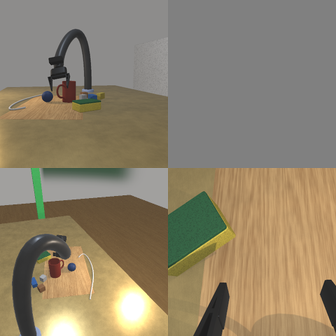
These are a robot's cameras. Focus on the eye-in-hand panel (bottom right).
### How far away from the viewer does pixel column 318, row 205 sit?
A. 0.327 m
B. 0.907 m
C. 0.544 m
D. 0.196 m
D.

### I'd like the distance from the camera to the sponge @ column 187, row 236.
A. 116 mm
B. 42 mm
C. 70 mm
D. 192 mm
D.

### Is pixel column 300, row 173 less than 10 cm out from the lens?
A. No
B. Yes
A.

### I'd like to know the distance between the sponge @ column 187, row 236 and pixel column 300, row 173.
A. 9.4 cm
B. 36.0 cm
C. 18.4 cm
C.

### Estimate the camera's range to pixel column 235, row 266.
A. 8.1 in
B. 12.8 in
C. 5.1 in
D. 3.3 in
A.

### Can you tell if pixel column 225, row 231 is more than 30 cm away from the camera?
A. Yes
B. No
B.

